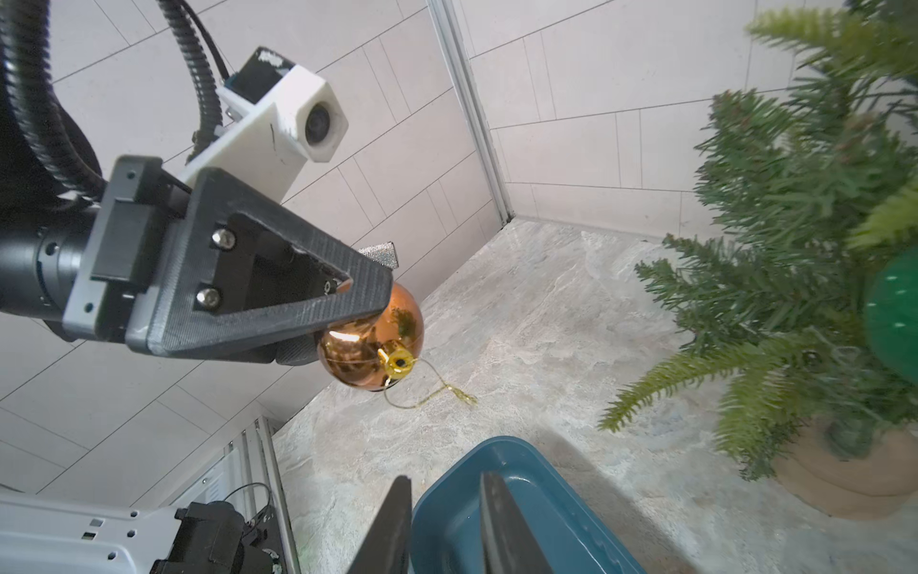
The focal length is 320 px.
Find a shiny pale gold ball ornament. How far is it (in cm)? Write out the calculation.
Position in the image: (368, 349)
Edge pixels: (333, 375), (420, 314)
Size in the image = √((420 - 333)² + (375 - 314)²) = 106 px
Real size ≈ 4.6 cm
Distance from the camera = focal length · real size / size in the image = 320 · 4.6 / 106 = 13.9 cm
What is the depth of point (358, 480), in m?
0.486
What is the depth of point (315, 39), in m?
0.549
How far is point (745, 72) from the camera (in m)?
0.370
